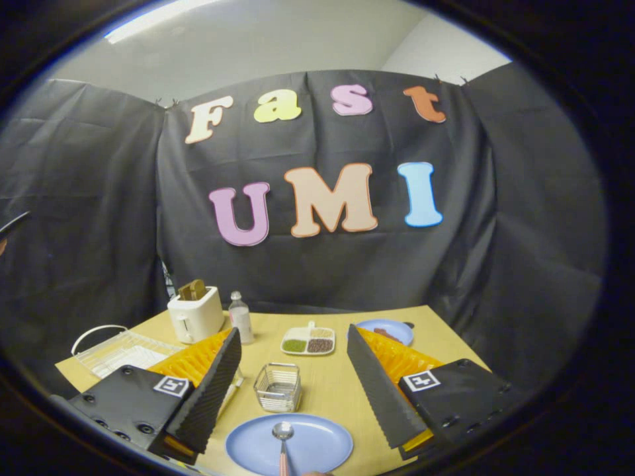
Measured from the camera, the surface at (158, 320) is 678 millimetres away.
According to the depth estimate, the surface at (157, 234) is 979 millimetres from the camera.
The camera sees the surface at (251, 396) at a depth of 343 millimetres.
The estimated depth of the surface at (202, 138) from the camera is 943 millimetres.
